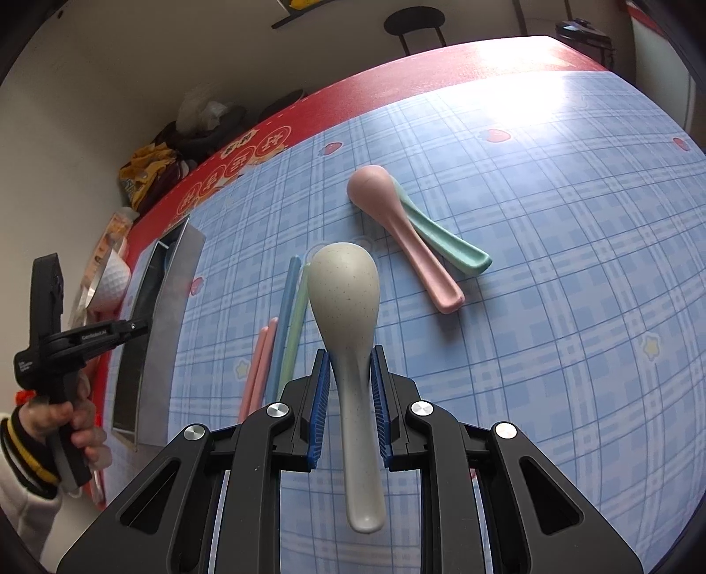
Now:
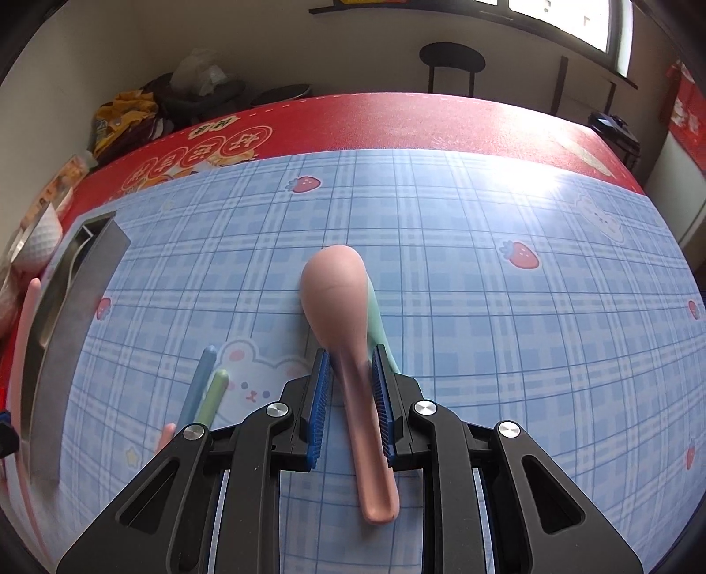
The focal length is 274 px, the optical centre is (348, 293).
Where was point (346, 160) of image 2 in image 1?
[354, 124]
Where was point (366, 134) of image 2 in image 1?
[363, 103]
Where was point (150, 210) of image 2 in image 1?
[214, 212]
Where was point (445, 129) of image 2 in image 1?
[420, 79]
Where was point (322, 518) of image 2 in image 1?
[403, 335]
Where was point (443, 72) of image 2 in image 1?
[412, 36]
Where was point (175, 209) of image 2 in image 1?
[237, 201]
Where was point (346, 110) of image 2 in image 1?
[342, 93]
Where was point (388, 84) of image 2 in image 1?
[370, 63]
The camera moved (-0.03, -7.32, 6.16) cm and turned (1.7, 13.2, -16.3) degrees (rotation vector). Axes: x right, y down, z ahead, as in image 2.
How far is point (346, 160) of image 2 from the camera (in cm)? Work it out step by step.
In image 1: (354, 124)
Lens distortion: too large to triangulate
Depth ≈ 23.4 cm
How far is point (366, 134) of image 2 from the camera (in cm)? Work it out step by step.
In image 1: (363, 103)
Lens distortion: too large to triangulate
Depth ≈ 26.1 cm
